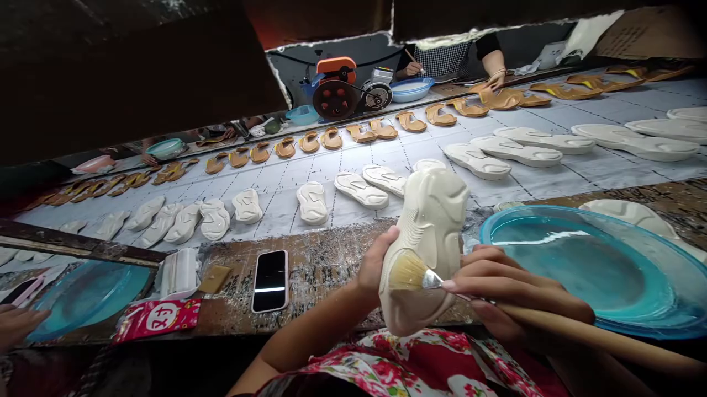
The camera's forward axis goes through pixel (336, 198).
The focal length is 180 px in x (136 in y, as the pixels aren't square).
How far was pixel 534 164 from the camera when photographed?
0.497 metres

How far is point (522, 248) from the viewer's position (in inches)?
12.76

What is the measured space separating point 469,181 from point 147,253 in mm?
926

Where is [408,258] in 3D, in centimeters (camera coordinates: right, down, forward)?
(6.9, 7.6, 16.9)

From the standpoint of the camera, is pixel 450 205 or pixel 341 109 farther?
pixel 341 109

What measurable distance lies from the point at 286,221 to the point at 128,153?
75.57 inches

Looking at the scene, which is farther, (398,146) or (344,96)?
(344,96)

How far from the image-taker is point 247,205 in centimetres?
62.6

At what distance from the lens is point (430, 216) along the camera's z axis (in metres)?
0.194

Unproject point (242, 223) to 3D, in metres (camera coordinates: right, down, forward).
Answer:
(-0.322, 0.115, 0.601)

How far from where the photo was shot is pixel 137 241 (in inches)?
26.75

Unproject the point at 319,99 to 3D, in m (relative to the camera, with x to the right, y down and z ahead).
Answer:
(-0.078, -0.630, 0.843)

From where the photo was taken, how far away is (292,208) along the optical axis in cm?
59.8

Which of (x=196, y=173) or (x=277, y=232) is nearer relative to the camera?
(x=277, y=232)

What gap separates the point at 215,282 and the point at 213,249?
123 millimetres

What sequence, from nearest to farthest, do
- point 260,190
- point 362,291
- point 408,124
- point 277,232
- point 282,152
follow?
point 362,291 → point 277,232 → point 260,190 → point 408,124 → point 282,152

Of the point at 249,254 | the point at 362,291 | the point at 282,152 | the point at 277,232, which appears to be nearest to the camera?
the point at 362,291

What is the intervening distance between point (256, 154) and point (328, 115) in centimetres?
47.5

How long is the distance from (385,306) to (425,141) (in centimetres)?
76.8

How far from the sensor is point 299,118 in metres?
1.089

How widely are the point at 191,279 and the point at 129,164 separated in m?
1.607

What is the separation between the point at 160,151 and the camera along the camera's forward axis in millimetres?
1156

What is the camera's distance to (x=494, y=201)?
454 millimetres
